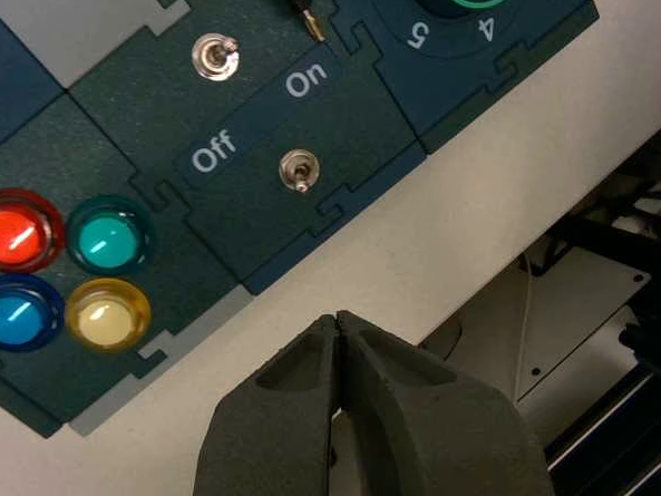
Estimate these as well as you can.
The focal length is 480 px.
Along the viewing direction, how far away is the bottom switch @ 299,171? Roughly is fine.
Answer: 20 centimetres
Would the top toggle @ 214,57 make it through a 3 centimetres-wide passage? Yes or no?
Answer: yes
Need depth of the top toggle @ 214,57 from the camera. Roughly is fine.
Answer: 18 centimetres
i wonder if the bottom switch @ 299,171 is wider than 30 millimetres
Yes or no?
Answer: no
